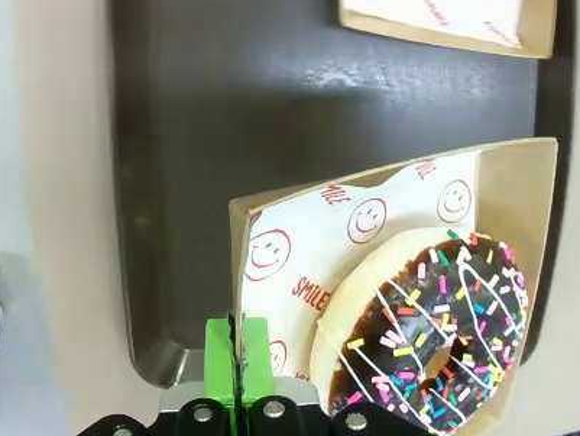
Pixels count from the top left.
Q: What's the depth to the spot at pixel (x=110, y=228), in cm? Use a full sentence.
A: The depth of the spot at pixel (x=110, y=228) is 33 cm.
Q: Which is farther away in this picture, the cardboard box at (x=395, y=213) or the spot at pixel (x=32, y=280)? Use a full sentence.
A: Of the cardboard box at (x=395, y=213) and the spot at pixel (x=32, y=280), the more remote from the camera is the spot at pixel (x=32, y=280).
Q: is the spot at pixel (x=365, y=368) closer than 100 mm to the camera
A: No.
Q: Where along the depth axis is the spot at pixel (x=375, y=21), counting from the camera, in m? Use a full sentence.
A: Looking through the camera, the spot at pixel (x=375, y=21) is about 0.28 m away.
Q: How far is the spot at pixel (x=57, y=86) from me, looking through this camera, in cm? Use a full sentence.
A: The camera is separated from the spot at pixel (x=57, y=86) by 30 cm.
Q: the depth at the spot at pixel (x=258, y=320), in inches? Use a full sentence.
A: The distance from the camera to the spot at pixel (x=258, y=320) is 6 in.
